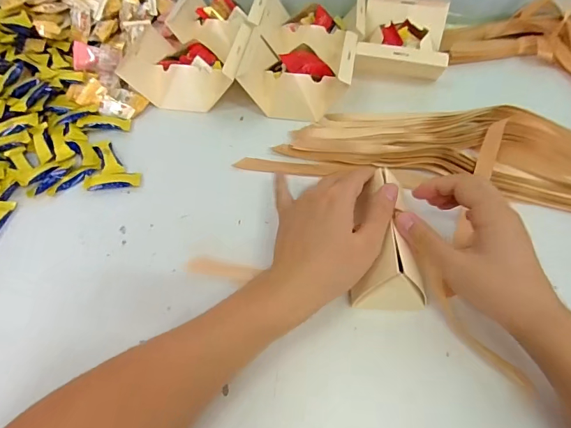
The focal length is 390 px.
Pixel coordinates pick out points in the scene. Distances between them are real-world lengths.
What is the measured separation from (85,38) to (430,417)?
698mm

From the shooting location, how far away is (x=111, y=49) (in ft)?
2.006

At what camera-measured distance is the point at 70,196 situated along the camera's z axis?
47.3cm

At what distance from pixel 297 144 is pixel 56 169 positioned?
0.304 meters

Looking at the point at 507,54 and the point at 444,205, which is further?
the point at 507,54

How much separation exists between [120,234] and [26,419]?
0.206 metres

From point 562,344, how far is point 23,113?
64.5 cm

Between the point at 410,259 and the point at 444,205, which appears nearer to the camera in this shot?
the point at 410,259

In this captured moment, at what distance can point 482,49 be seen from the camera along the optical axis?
64.2 cm

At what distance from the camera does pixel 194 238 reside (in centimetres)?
44.0

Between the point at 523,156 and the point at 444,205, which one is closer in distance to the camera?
the point at 444,205

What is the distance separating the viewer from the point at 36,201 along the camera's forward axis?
18.38 inches

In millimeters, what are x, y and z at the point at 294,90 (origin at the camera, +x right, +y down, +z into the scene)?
(13, -171, 543)

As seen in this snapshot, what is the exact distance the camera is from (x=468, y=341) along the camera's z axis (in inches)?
14.19

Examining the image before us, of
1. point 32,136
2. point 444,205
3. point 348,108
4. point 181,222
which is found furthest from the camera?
point 348,108

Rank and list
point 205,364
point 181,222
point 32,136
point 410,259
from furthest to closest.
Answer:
point 32,136 > point 181,222 > point 410,259 > point 205,364

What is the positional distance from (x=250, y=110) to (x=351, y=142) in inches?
6.06

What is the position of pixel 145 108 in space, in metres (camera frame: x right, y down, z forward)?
(-0.201, -0.152, 0.564)

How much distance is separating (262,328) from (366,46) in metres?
0.424

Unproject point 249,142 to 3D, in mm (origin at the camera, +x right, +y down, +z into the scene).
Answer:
(-48, -95, 525)

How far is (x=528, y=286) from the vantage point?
31.6 cm

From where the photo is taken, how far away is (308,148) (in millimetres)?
513

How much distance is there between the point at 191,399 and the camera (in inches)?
12.42
